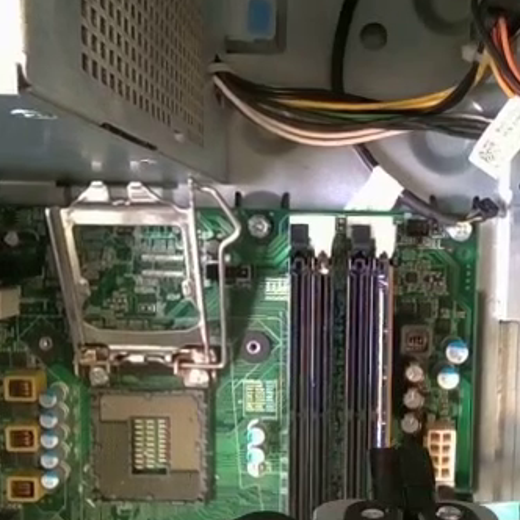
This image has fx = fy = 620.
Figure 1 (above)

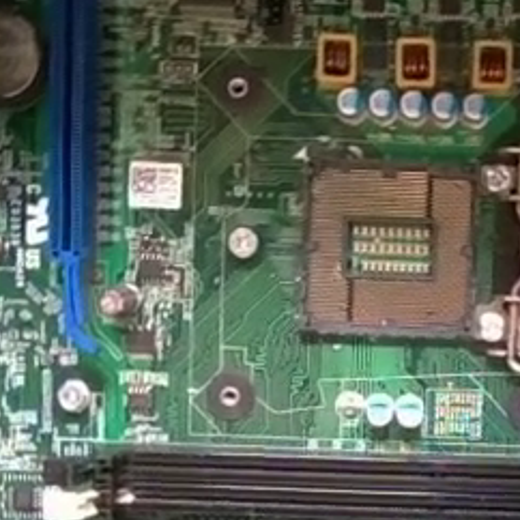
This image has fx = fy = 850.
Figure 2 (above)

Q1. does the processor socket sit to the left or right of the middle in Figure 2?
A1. right

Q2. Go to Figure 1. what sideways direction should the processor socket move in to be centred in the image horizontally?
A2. right

